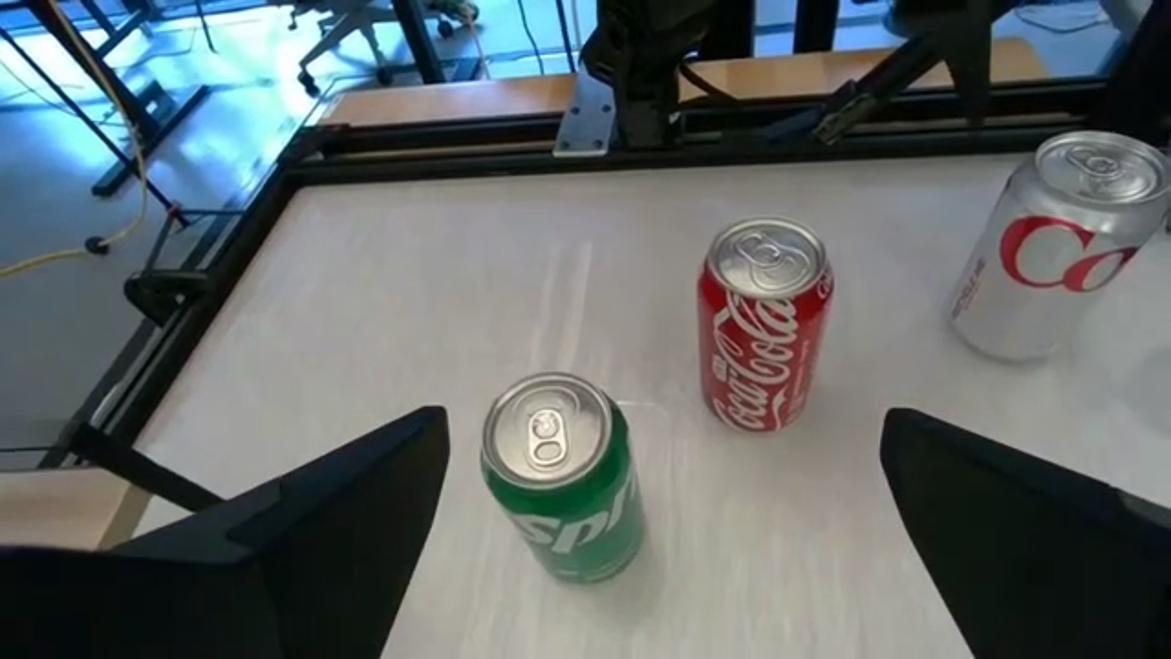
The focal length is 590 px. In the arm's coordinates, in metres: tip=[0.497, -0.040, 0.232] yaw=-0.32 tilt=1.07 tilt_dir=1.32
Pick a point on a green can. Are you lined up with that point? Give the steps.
Green can: pixel (555, 456)
Going straight down, the gripper lands: below the image
Error right in the image ≈ -0.038 m
Error up in the image ≈ 0.058 m
Image right, in the arm's axes = (cos(yaw), sin(yaw)) = (cos(-0.32), sin(-0.32)) = (0.949, -0.315)
Image up, in the arm's axes = (-sin(yaw), cos(yaw)) = (0.315, 0.949)
Move = error right * image right + error up * image up = -0.038 * (0.949, -0.315) + 0.058 * (0.315, 0.949) = (-0.018, 0.067) m
Goal = tip + move = (0.497, -0.040) + (-0.018, 0.067) = (0.479, 0.027) m
Length of the move = sqrt((-0.018)^2 + 0.067^2) = 0.069 m
Lined up (within 0.02 m)? 0.069 >= 0.02, so no
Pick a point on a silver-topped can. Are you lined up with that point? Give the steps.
Silver-topped can: pixel (1080, 213)
Going straight down, the gripper lands: below the image
Error right in the image ≈ 0.206 m
Error up in the image ≈ 0.165 m
Image right, in the arm's axes = (cos(yaw), sin(yaw)) = (cos(-0.32), sin(-0.32)) = (0.949, -0.315)
Image up, in the arm's axes = (-sin(yaw), cos(yaw)) = (0.315, 0.949)
Move = error right * image right + error up * image up = 0.206 * (0.949, -0.315) + 0.165 * (0.315, 0.949) = (0.247, 0.092) m
Goal = tip + move = (0.497, -0.040) + (0.247, 0.092) = (0.744, 0.052) m
Length of the move = sqrt(0.247^2 + 0.092^2) = 0.264 m
Lined up (within 0.02 m)? 0.264 >= 0.02, so no
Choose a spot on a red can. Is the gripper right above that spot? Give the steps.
Red can: pixel (765, 275)
Going straight down, the gripper lands: below the image
Error right in the image ≈ 0.057 m
Error up in the image ≈ 0.141 m
Image right, in the arm's axes = (cos(yaw), sin(yaw)) = (cos(-0.32), sin(-0.32)) = (0.949, -0.315)
Image up, in the arm's axes = (-sin(yaw), cos(yaw)) = (0.315, 0.949)
Move = error right * image right + error up * image up = 0.057 * (0.949, -0.315) + 0.141 * (0.315, 0.949) = (0.099, 0.116) m
Goal = tip + move = (0.497, -0.040) + (0.099, 0.116) = (0.596, 0.076) m
Length of the move = sqrt(0.099^2 + 0.116^2) = 0.153 m
Lined up (within 0.02 m)? 0.153 >= 0.02, so no
